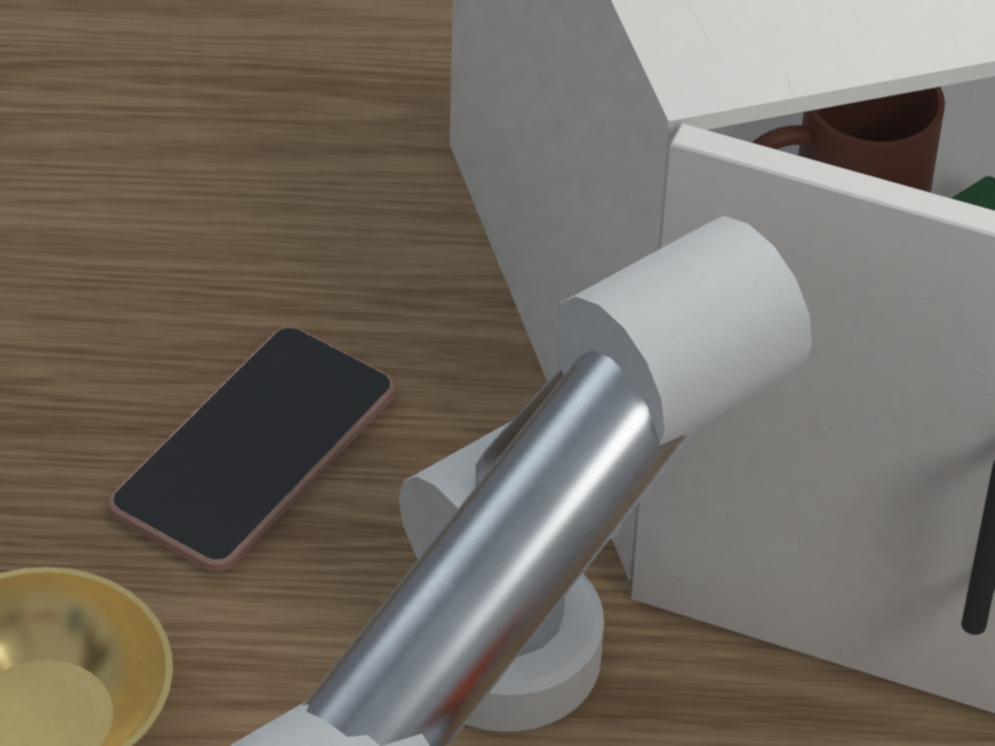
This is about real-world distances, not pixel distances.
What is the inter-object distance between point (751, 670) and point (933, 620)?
94 millimetres

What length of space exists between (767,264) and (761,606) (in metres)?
0.315

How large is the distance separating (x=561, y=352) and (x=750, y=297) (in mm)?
79

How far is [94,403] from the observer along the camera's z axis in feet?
5.542

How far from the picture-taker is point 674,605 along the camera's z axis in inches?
63.06

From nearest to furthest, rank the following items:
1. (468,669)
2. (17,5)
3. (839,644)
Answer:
(468,669) < (839,644) < (17,5)

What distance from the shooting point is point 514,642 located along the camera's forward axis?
4.202ft

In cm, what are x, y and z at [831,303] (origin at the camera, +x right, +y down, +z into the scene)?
(13.8, -2.9, 142.6)

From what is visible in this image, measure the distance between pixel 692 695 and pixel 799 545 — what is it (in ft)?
0.300

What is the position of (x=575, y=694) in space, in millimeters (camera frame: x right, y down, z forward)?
(35, 145, 1556)

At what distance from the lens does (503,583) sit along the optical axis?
127.2 centimetres

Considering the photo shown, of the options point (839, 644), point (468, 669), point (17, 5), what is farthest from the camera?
point (17, 5)

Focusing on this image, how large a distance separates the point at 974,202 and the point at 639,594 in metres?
0.286

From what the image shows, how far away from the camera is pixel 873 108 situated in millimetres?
1757

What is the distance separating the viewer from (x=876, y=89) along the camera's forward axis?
1427 millimetres

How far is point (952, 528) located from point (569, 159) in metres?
0.247

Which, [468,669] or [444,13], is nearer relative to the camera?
[468,669]

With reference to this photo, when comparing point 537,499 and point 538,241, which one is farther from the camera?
point 538,241

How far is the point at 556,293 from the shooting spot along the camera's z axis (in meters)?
1.652

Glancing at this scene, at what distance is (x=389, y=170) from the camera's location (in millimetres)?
1806

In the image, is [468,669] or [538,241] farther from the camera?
[538,241]

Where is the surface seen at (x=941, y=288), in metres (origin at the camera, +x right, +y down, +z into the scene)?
(0.180, -0.034, 1.397)

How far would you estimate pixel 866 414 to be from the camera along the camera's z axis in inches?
57.66
